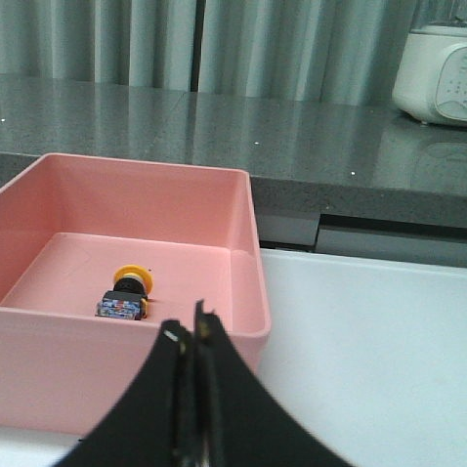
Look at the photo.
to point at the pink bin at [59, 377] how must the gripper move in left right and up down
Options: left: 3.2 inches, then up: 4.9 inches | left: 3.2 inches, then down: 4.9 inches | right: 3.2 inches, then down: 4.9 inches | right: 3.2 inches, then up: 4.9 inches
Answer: left: 3.2 inches, then down: 4.9 inches
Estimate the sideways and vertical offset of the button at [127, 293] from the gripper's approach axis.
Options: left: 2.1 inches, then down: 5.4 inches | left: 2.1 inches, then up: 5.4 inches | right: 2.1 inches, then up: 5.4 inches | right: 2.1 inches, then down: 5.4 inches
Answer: left: 2.1 inches, then down: 5.4 inches
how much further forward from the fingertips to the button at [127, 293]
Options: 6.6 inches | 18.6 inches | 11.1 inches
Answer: 11.1 inches
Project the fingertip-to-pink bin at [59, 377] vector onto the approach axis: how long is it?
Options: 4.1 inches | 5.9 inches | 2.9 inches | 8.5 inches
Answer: 5.9 inches
